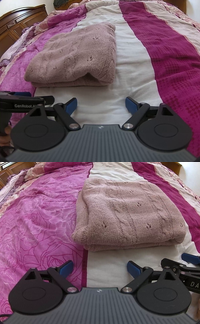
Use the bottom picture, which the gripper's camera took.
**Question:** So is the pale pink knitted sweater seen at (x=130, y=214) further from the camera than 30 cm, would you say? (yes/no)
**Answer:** No

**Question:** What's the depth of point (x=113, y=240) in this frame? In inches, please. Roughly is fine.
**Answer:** Approximately 5 in

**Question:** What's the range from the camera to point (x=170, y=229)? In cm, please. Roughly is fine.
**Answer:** Approximately 13 cm

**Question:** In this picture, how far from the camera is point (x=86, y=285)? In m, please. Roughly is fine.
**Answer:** Approximately 0.12 m

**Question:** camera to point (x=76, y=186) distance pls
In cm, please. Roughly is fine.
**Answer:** Approximately 30 cm

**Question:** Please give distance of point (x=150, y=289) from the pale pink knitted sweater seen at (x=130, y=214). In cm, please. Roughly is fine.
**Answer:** Approximately 12 cm

